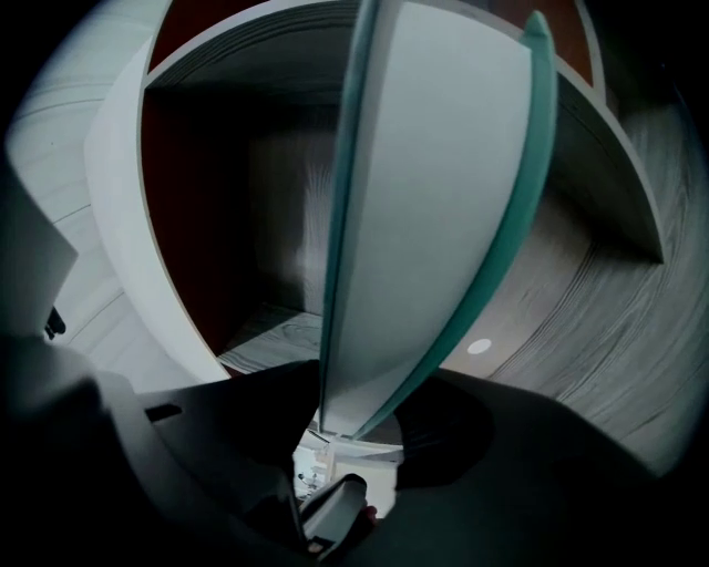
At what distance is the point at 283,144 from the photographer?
15.2 cm

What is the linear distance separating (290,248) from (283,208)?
55mm

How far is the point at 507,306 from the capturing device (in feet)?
0.71

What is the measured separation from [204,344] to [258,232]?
0.573 feet

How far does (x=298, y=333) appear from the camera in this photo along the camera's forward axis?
0.26m

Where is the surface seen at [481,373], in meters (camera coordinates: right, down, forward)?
(0.323, 0.236, 0.334)

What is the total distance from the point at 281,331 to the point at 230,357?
8.6 cm

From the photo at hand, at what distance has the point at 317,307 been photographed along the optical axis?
10.90 inches

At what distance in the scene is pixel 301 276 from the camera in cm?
24.5

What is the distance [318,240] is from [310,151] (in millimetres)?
107

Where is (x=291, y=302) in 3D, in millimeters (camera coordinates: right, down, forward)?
(-109, 38, 281)

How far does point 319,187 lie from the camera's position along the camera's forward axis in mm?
175

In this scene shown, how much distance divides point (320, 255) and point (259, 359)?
0.17m

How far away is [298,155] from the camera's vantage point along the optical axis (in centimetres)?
15.8

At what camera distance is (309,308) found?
281 mm

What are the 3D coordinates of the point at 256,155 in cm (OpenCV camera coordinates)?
(-12.1, -15.5, 16.0)

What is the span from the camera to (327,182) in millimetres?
171
